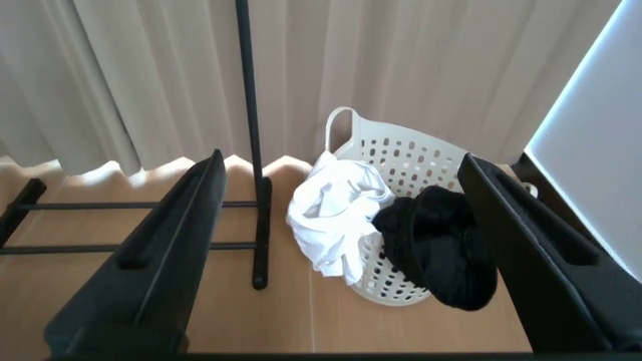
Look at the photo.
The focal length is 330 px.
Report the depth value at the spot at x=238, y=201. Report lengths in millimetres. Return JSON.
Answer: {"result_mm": 1085}
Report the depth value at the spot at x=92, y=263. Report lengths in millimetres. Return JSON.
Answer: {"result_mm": 896}
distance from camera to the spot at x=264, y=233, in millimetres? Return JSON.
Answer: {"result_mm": 970}
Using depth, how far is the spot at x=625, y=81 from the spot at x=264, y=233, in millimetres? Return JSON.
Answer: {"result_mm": 1096}
